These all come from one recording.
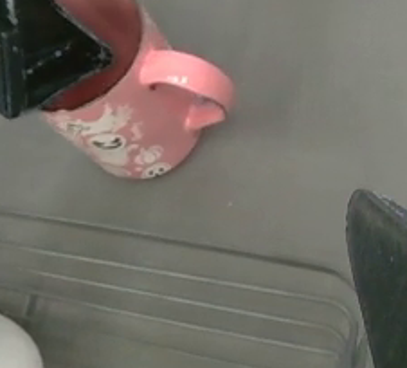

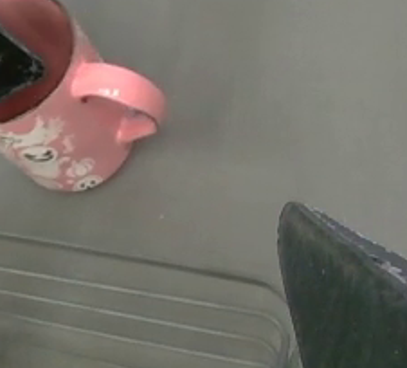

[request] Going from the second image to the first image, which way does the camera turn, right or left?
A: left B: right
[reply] A
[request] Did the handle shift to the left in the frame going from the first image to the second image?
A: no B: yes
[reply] B
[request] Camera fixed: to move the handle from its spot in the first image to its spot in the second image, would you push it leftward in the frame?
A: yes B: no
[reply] A
